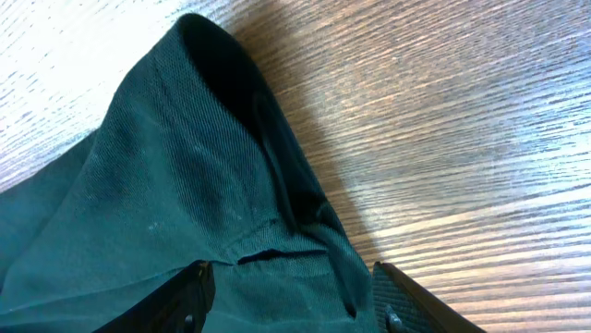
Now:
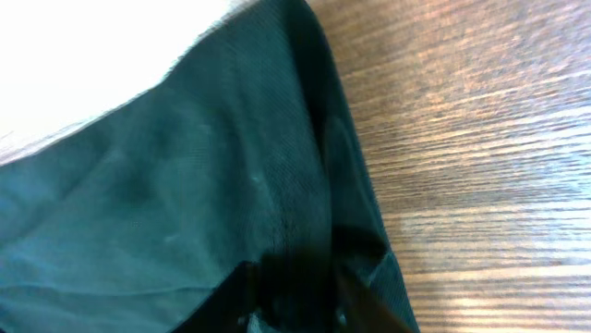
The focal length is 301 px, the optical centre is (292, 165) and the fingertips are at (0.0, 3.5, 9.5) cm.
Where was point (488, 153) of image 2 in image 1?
[390, 139]
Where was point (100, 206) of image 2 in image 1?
[87, 207]
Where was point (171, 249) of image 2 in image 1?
[155, 236]
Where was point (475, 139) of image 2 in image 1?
[379, 130]
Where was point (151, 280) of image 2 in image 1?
[146, 268]
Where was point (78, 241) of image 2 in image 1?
[74, 246]
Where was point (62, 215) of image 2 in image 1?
[55, 225]
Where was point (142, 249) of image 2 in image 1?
[131, 241]
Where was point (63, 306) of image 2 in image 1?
[73, 311]
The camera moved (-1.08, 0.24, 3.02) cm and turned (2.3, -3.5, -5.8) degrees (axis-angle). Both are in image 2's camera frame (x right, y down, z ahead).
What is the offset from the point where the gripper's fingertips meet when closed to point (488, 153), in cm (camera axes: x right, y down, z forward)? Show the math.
Same point in image 1: (390, 139)
Lens distortion: small
With the camera's turn undone = (390, 139) rotated by (-2.3, 3.5, 5.8) degrees = (412, 162)
Parallax in x = 412 - 488 = -76 px
Pixels from centre = 412 - 292 = 120 px
Depth = (focal length × move right - pixels from centre × move ahead) / parallax = (301 × (-1.08) - 120 × 3.02) / (-76) = (-325.08 - 362.4) / (-76) = -687.48 / (-76) = 9.0 cm
Right of the camera = (x - centre x) × depth / focal length = (488 - 292) × 9.0 / 301 = 5.9 cm
Down from the camera = (y - centre y) × depth / focal length = (153 - 165) × 9.0 / 301 = -0.4 cm
From the fingertips = (right, down, depth) - fingertips = (5.9, -0.4, 9.0) - (0.0, 3.5, 9.5) = (5.9, -3.9, -0.5) cm
Would the fingertips close on that exact spot? no
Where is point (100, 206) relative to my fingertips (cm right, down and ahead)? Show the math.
Same point in image 1: (87, 207)
Lens distortion: small
With the camera's turn undone = (87, 207) rotated by (-2.3, 3.5, 5.8) degrees = (108, 198)
Parallax in x = 108 - 100 = 8 px, too small to triangulate
Depth by eye ≈ 15.5 cm
Right of the camera = (x - centre x) × depth / focal length = (100 - 292) × 15.5 / 301 = -9.9 cm
Down from the camera = (y - centre y) × depth / focal length = (206 - 165) × 15.5 / 301 = 2.1 cm
From the fingertips = (right, down, depth) - fingertips = (-9.9, 2.1, 15.5) - (0.0, 3.5, 9.5) = (-9.9, -1.4, 6.0) cm
Would the fingertips close on that exact spot? no
